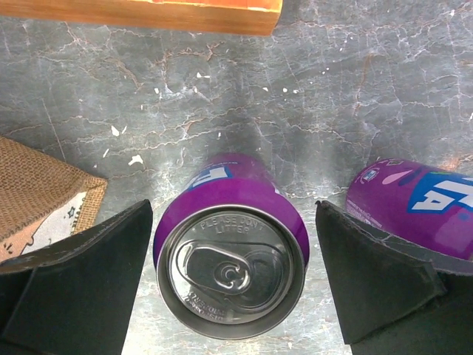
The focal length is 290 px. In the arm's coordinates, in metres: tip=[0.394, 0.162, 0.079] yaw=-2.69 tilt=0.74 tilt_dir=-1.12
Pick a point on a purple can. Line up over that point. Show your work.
Purple can: at (230, 248)
Going straight down, the gripper lands at: (232, 211)
Offset right in the image ≈ 0.000 m
Offset up in the image ≈ 0.000 m
Image right, in the arm's axes = (cos(yaw), sin(yaw)) = (cos(-2.69), sin(-2.69)) = (-0.900, -0.436)
Image up, in the arm's axes = (-sin(yaw), cos(yaw)) = (0.436, -0.900)
Move = offset right × image right + offset up × image up = 0.000 × (-0.900, -0.436) + 0.000 × (0.436, -0.900) = (0.000, 0.000) m
Target = tip + move = (0.394, 0.162) + (0.000, 0.000) = (0.394, 0.162) m
Length of the move = √(0.000² + 0.000²) = 0.000 m
Lined up to begin with (within 0.02 m)? 0.000 < 0.02, so yes
